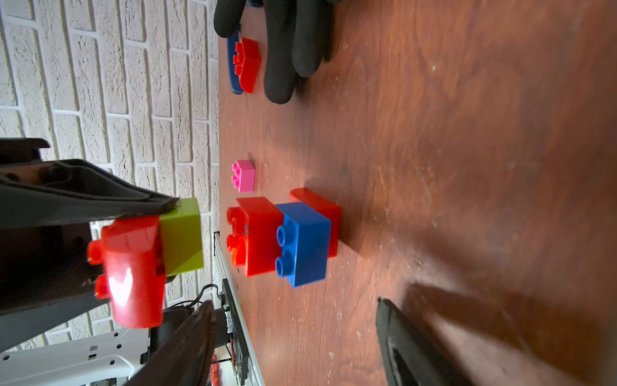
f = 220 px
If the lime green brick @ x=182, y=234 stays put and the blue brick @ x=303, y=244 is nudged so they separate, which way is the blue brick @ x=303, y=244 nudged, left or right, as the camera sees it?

right

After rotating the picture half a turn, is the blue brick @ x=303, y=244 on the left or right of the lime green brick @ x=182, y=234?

left

